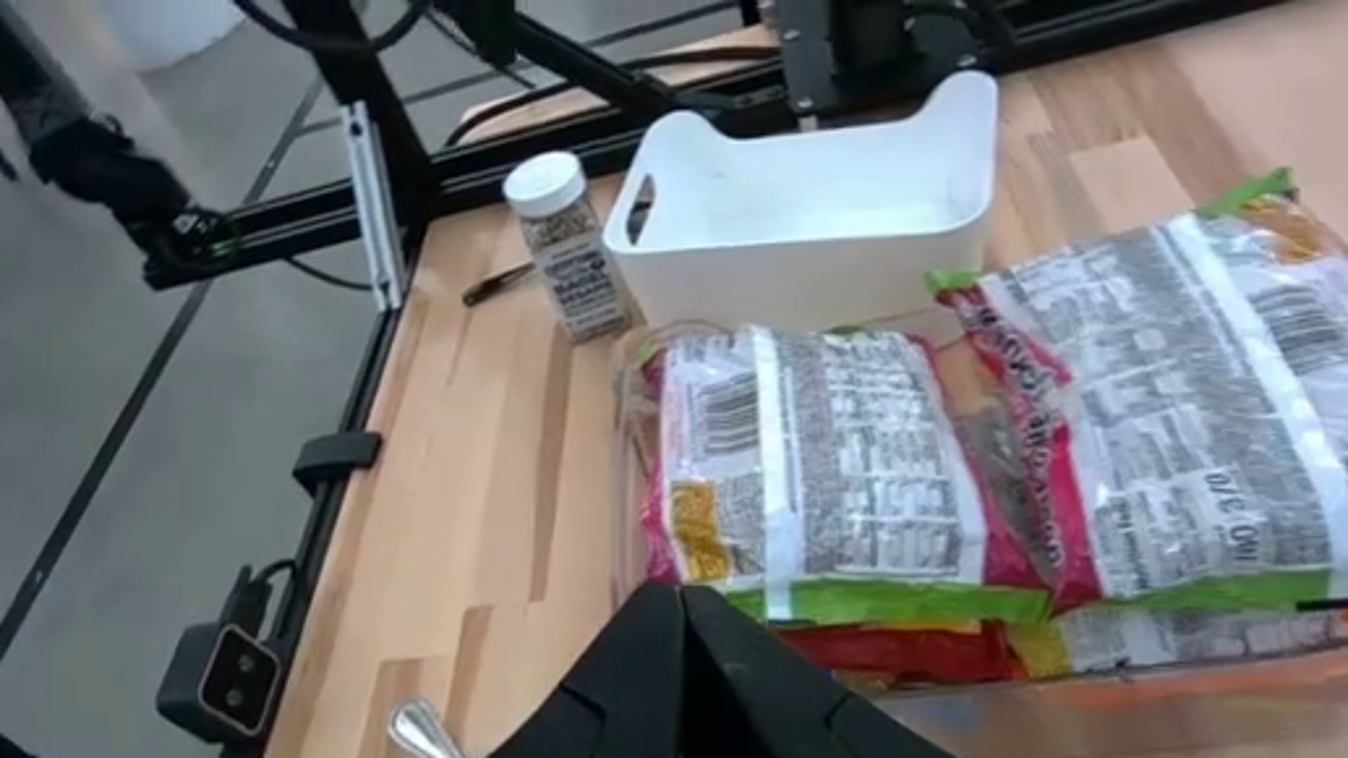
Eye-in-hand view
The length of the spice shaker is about 11.1 centimeters.
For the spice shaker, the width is 4.0 centimeters.
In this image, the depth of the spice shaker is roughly 45.4 centimeters.
